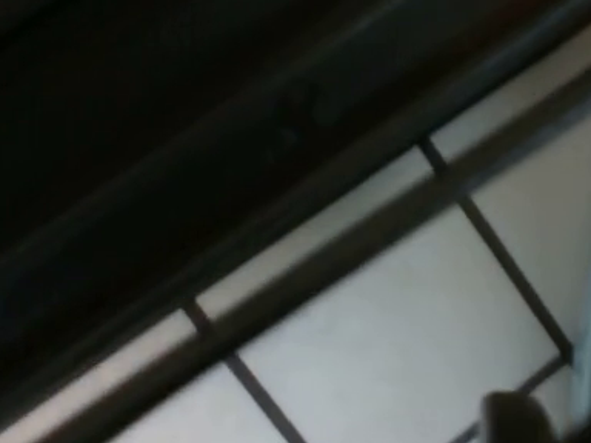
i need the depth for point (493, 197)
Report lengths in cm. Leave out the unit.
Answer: 17.9
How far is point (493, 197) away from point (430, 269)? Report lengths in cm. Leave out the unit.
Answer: 1.9
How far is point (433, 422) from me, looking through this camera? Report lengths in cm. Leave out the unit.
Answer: 17.7
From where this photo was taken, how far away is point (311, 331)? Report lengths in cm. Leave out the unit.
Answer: 17.2
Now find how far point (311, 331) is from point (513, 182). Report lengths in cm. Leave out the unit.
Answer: 4.9
